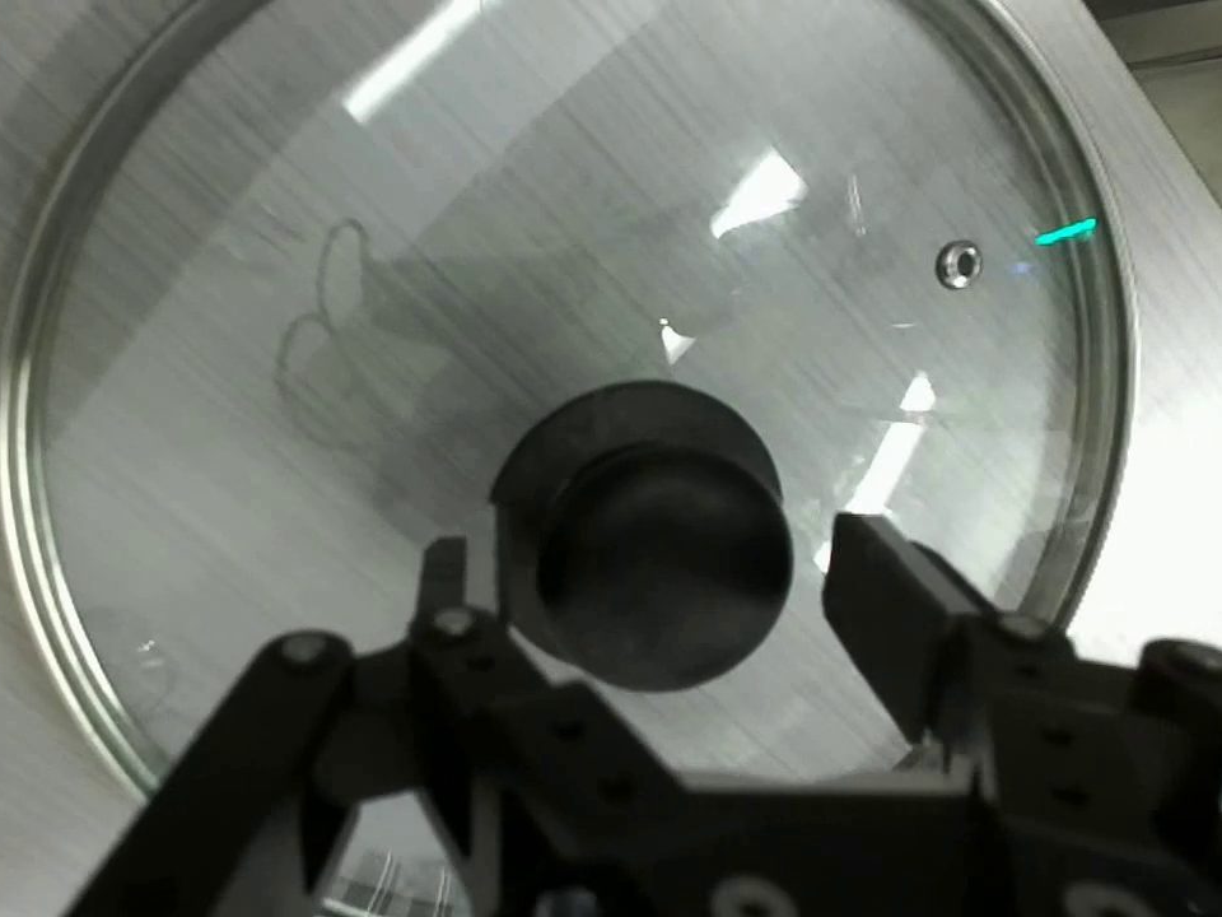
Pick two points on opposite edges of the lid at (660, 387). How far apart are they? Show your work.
Physical span ≈ 26.0 cm
Edges: (4, 398), (1128, 380)
Span in pixels = √((1128 − 4)² + (398 − 380)²) = 1124 px
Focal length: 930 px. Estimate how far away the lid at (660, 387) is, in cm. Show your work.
Depth = focal length × physical span / span in pixels = 930 × 26.0 / 1124 = 21.5 cm
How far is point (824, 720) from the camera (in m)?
0.25
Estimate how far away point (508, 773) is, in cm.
9.7
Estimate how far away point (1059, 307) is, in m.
0.22
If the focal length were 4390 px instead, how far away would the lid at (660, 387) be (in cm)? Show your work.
Depth = focal length × physical span / span in pixels = 4390 × 26.0 / 1124 = 101.5 cm
